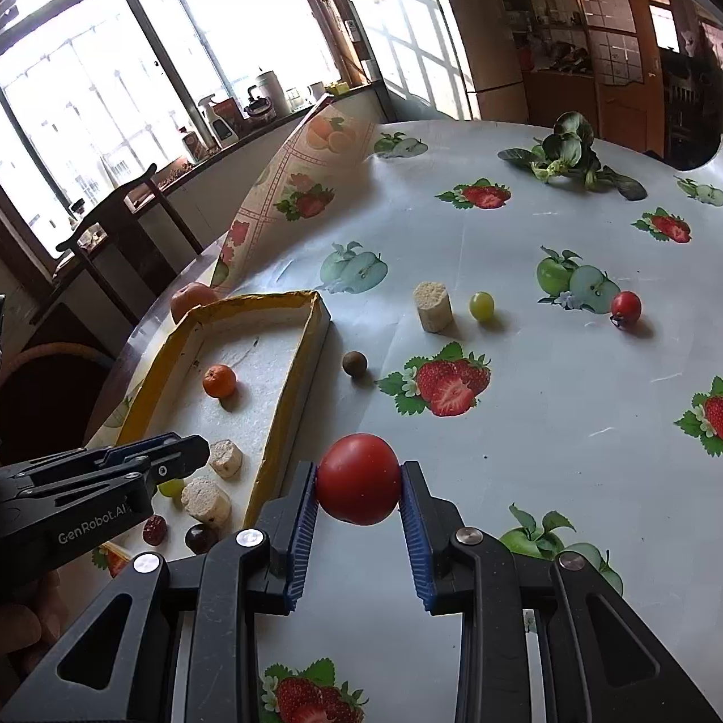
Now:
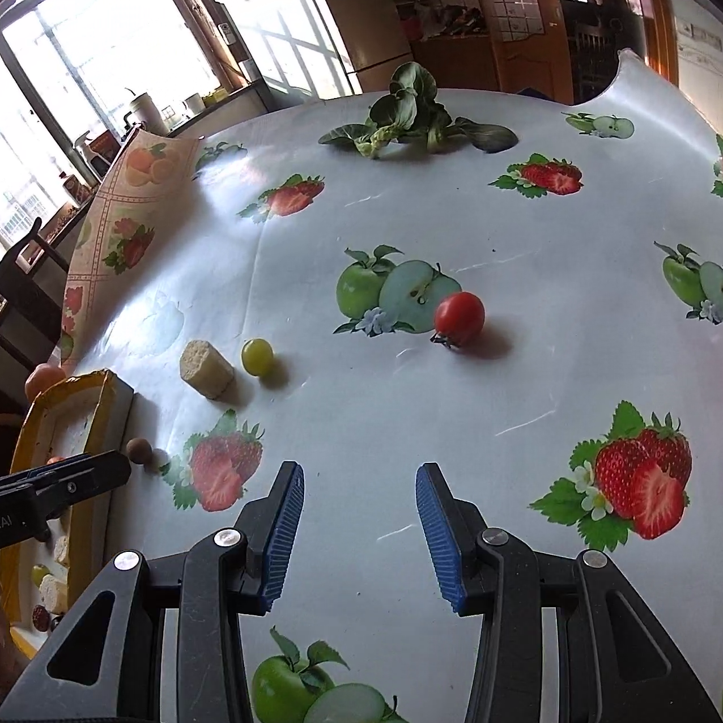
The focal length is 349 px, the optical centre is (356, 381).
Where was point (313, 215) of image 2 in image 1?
[507, 214]
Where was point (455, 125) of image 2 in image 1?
[603, 171]
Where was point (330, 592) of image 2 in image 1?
[557, 473]
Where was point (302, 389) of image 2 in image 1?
[517, 335]
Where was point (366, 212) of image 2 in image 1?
[549, 223]
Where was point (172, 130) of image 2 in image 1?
[294, 112]
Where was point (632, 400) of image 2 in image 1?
[721, 376]
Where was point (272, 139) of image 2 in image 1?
[451, 142]
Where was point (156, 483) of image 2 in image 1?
[370, 393]
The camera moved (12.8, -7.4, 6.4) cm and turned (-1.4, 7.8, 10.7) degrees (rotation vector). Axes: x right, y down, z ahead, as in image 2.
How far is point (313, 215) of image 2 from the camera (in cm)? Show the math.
Same point in image 1: (507, 214)
Lens distortion: too large to triangulate
Estimated depth: about 29.6 cm
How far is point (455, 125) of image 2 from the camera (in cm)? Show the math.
Same point in image 1: (603, 171)
Lens distortion: too large to triangulate
Estimated depth: about 29.6 cm
